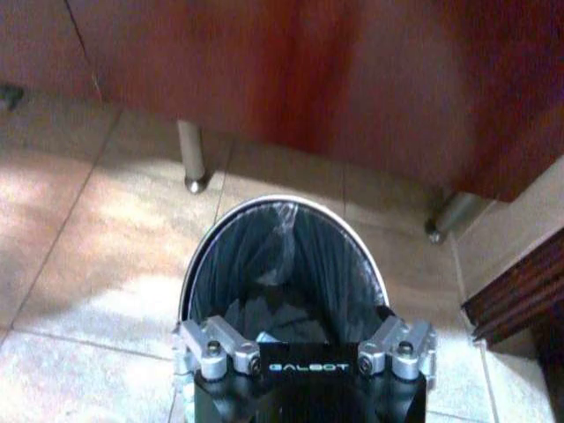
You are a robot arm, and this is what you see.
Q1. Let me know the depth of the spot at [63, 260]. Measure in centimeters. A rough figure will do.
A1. 57cm

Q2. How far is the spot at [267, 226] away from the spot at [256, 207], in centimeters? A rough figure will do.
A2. 3cm

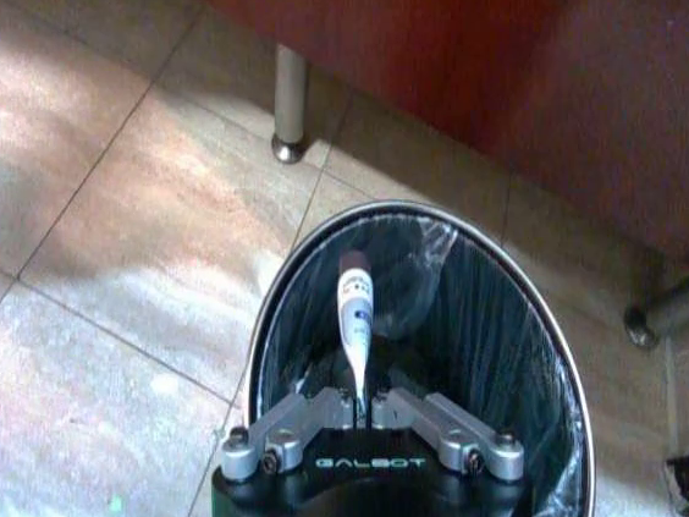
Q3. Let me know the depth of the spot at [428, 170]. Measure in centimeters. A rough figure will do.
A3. 68cm

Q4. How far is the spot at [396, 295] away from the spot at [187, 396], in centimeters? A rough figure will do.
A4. 29cm

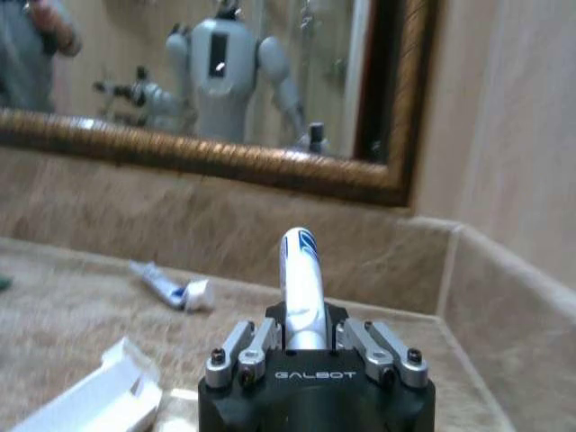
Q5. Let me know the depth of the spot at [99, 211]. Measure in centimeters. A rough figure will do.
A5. 51cm

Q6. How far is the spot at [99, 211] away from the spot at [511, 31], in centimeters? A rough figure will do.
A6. 66cm

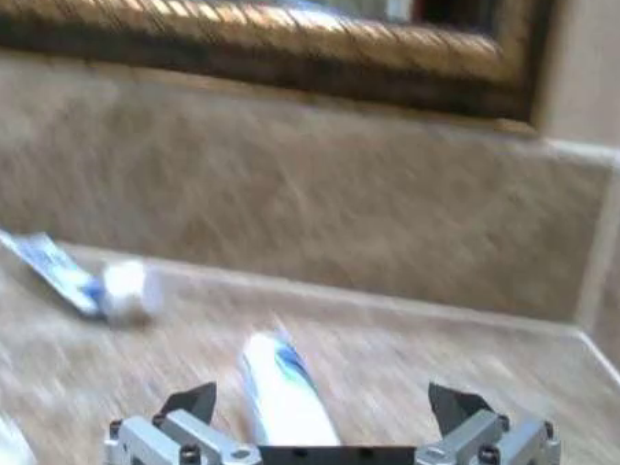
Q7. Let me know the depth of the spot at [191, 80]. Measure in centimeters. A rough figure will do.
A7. 37cm

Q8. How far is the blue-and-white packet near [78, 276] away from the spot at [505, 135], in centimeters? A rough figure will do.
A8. 36cm

